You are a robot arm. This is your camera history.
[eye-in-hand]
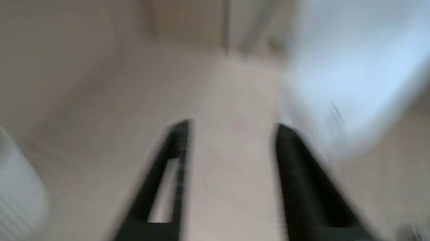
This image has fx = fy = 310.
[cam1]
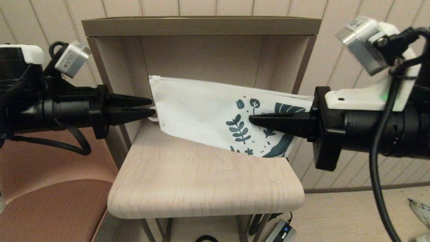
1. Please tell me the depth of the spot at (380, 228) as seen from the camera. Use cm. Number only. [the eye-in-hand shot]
110.8
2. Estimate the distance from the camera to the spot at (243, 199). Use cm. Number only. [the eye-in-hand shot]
32.0
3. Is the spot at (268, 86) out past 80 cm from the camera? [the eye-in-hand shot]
no
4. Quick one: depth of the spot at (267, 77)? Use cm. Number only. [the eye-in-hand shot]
46.8
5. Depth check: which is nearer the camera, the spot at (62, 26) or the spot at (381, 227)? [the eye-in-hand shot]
spot at (62, 26)
